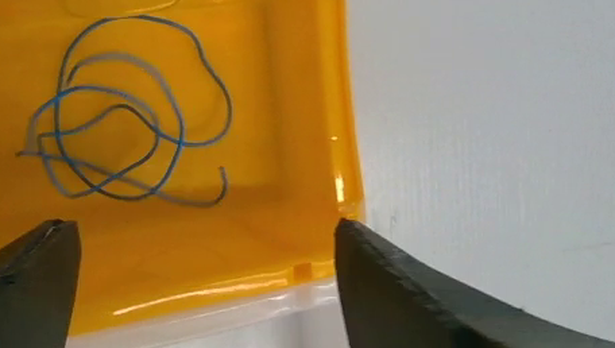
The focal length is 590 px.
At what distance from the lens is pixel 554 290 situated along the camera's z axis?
0.389m

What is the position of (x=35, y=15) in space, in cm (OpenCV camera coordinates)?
(-11.1, -6.5, 22.4)

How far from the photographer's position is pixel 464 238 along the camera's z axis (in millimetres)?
354

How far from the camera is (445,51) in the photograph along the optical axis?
33.2 centimetres

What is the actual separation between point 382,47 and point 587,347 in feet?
0.828

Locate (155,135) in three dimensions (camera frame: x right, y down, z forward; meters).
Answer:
(-0.070, -0.018, 0.263)

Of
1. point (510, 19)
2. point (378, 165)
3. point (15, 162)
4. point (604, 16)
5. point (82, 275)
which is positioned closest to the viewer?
point (82, 275)

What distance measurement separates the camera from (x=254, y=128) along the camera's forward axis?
28.1cm

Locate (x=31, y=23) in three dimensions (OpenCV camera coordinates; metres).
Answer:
(-0.116, -0.063, 0.230)

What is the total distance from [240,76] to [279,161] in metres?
0.045

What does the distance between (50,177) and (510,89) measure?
0.842 ft

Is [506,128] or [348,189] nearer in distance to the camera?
[348,189]

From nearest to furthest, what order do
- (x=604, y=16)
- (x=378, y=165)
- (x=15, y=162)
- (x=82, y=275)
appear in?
(x=82, y=275)
(x=15, y=162)
(x=378, y=165)
(x=604, y=16)

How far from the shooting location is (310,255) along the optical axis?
0.222 m

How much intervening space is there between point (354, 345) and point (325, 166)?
13.4 cm

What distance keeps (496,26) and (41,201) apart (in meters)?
0.261

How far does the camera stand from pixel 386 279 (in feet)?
0.359

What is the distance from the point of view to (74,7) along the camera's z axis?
0.218 meters

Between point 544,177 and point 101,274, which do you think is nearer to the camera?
point 101,274

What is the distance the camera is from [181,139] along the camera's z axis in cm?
26.9

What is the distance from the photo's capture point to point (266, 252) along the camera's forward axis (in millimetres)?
227

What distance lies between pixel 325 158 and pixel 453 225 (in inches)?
4.82

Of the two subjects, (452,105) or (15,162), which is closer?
(15,162)
